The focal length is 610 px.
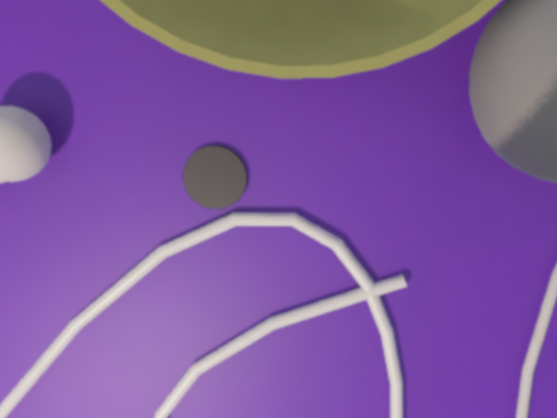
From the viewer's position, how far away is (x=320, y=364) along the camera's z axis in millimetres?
215

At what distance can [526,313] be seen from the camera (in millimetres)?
204

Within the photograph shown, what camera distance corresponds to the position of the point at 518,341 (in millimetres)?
206

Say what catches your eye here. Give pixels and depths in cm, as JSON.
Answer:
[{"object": "coin", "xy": [214, 176], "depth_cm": 20.4}]

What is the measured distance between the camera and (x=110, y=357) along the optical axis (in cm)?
22.3

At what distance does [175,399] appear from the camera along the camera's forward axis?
0.718 feet

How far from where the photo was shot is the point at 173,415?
22.5 cm

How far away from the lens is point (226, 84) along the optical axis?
7.88 inches

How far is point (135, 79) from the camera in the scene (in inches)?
8.00
